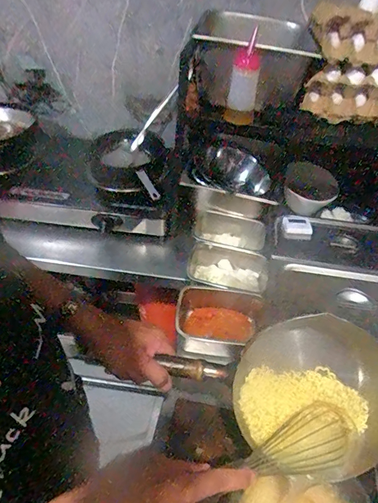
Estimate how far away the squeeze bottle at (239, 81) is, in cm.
76.0
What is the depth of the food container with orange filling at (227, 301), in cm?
77.1
